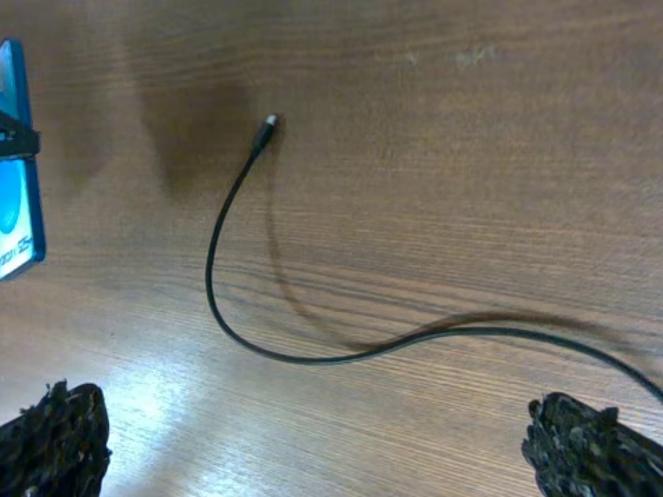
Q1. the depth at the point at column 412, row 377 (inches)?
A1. 11.0

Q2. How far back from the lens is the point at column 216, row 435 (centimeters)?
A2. 34.9

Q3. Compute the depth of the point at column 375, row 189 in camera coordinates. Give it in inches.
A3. 11.4

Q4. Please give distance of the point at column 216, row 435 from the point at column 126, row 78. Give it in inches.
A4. 12.3

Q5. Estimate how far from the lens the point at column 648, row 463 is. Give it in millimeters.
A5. 66

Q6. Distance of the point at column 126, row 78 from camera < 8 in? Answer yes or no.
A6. no

